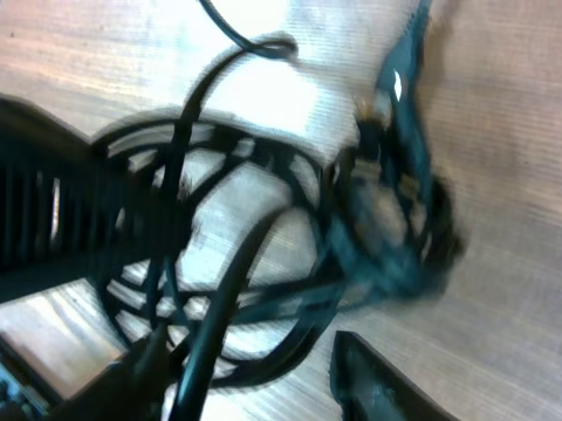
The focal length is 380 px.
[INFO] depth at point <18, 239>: 10 centimeters
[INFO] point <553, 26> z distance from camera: 18 centimeters
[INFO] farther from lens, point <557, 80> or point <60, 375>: point <60, 375>
